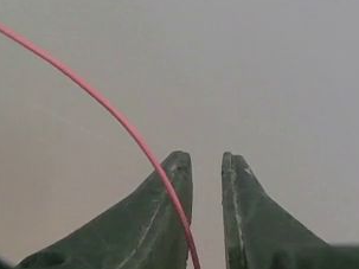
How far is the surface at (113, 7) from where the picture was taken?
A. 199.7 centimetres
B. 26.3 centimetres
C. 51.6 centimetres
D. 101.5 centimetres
C
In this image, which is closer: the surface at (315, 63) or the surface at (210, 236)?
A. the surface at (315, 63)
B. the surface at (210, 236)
A
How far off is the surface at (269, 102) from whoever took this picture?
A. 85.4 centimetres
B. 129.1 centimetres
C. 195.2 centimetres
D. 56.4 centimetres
D
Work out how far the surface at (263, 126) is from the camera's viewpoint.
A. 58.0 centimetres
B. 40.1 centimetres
A
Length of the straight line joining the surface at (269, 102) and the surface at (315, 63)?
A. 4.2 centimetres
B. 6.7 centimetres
B
